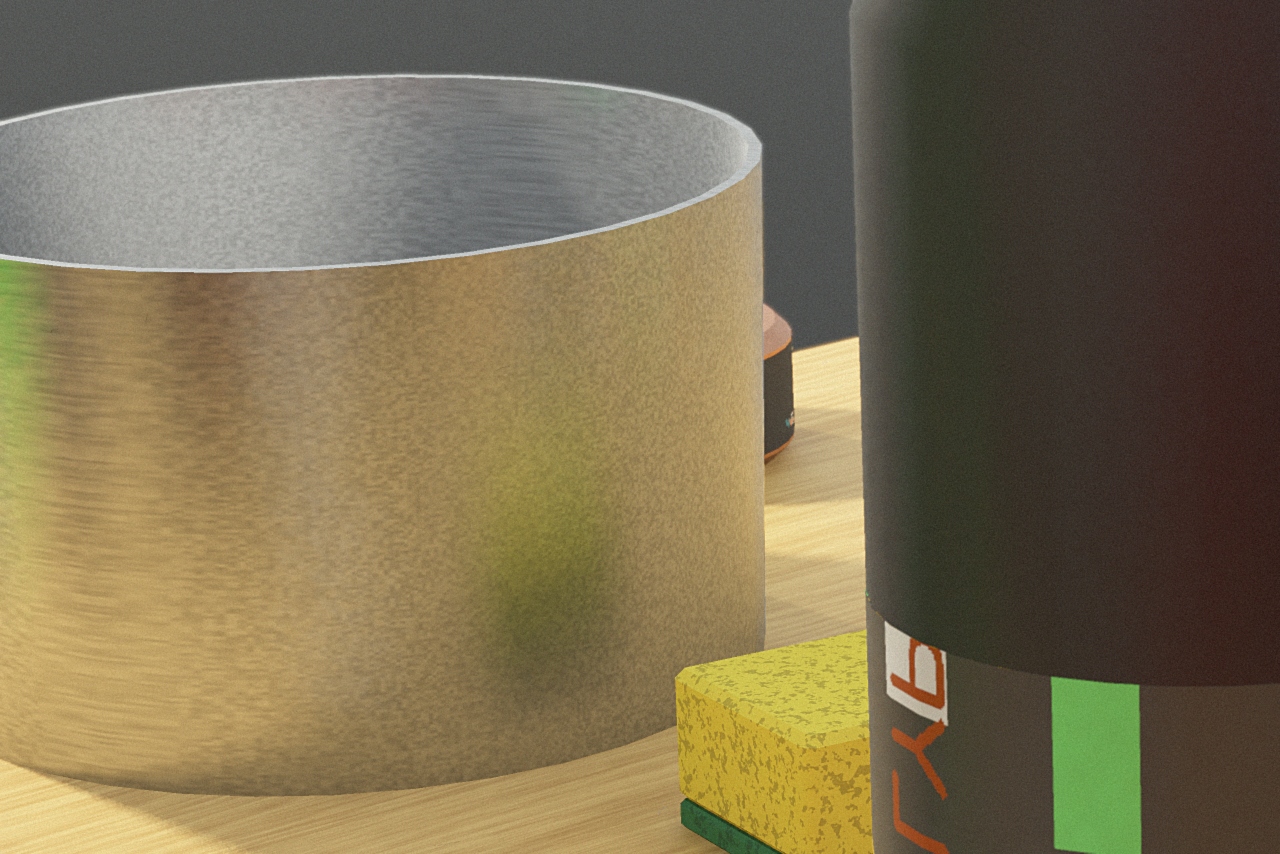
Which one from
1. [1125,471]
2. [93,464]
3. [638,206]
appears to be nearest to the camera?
[1125,471]

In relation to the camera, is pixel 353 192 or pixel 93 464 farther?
pixel 353 192

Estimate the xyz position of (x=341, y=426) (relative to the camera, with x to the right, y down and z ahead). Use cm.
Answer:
(-6.2, 0.0, 101.4)

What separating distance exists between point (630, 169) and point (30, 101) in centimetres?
388.0

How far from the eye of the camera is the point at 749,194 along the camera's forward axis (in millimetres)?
1077

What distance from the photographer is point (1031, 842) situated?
0.618m

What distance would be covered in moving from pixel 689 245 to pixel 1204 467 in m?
0.458

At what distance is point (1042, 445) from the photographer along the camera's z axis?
0.603 m

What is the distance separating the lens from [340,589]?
1025mm

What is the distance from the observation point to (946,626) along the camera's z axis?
24.42 inches

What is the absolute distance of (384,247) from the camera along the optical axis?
1203 mm

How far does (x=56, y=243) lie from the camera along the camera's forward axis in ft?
3.852

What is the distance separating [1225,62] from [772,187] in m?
3.895

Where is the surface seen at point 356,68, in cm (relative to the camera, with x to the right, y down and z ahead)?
(-29.4, -37.2, 508.7)

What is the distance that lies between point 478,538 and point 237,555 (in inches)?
1.99

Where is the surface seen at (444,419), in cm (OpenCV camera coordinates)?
(-4.1, -0.2, 101.9)

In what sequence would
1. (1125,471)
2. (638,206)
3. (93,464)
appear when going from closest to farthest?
1. (1125,471)
2. (93,464)
3. (638,206)

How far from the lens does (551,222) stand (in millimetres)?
1188

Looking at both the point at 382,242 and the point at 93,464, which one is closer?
the point at 93,464

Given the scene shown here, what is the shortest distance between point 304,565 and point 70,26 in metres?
4.415

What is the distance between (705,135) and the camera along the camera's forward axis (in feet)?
3.740

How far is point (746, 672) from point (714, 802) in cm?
2.7
